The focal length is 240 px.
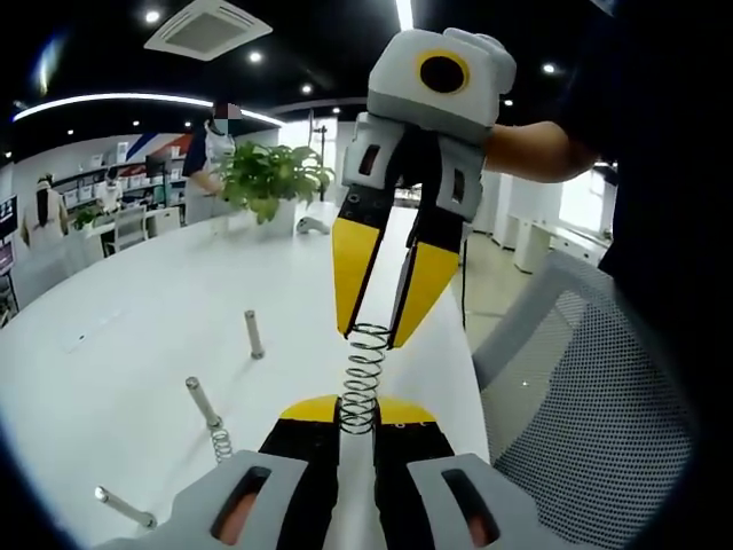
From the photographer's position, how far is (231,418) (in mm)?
167

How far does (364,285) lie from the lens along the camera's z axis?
9.9 centimetres

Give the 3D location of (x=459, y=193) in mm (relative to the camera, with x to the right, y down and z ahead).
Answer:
(50, -47, 113)

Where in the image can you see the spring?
(364,379)

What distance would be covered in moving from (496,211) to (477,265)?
2229 millimetres

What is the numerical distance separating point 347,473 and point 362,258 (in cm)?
15.4

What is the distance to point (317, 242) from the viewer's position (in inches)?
27.85

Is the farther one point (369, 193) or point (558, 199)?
point (558, 199)

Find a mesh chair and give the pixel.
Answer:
(573, 391)

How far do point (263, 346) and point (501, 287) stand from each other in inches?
114.01

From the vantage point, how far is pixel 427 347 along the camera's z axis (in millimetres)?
283

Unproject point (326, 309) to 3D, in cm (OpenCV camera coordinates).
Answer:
(-5.4, 3.8, 35.5)

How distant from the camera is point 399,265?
1.811 feet

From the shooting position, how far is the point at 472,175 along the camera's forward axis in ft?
0.383

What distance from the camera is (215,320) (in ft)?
0.996

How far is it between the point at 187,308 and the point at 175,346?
10.5cm

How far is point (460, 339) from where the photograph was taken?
297 millimetres

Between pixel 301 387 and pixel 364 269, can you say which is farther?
pixel 301 387

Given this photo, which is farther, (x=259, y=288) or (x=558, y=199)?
(x=558, y=199)
